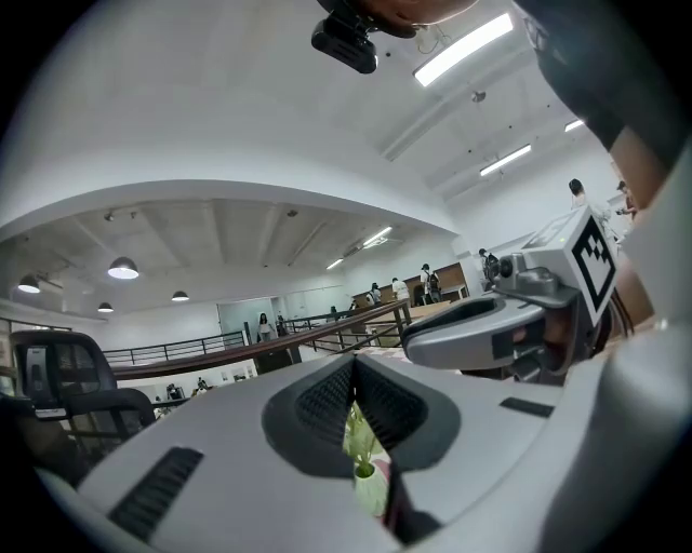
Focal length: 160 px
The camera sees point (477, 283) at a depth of 4.3m.
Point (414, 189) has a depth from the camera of 3.1m.
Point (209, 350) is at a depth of 4.5m.
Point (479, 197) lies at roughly 3.8m from the camera.
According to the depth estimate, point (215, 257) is 3.9m from the camera.
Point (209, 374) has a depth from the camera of 4.2m.
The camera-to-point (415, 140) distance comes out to 2.1m.
